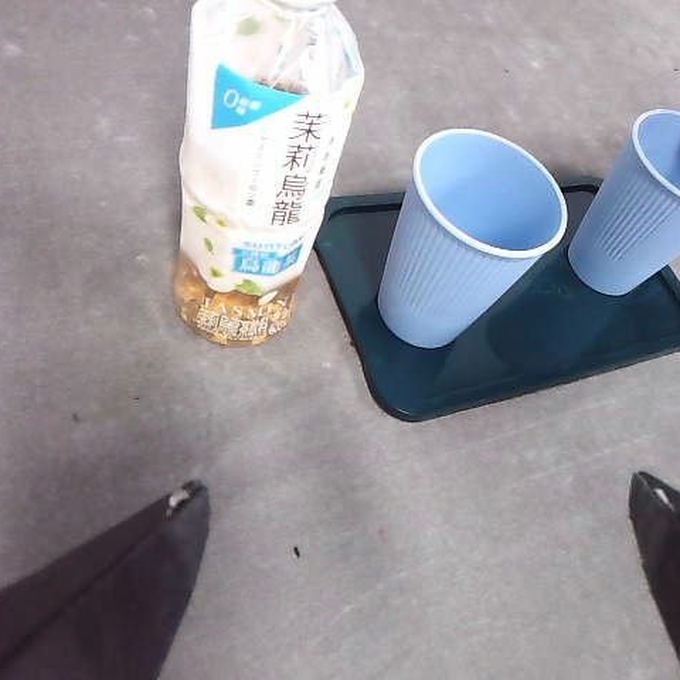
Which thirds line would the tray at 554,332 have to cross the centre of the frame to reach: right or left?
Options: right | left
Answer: left
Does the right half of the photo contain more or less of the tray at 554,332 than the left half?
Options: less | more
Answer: more
